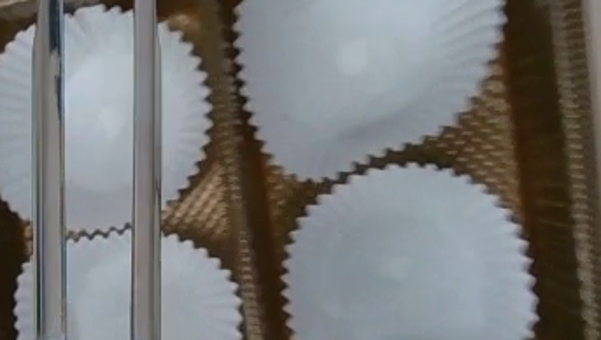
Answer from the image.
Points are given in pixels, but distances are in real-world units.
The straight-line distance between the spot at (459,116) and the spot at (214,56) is 0.08 meters.
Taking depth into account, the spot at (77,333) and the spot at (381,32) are 0.15 meters apart.
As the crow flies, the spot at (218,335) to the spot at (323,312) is 0.04 meters.
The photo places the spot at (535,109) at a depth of 0.25 meters.
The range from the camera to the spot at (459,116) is 0.26 meters.
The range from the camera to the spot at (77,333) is 0.26 meters.
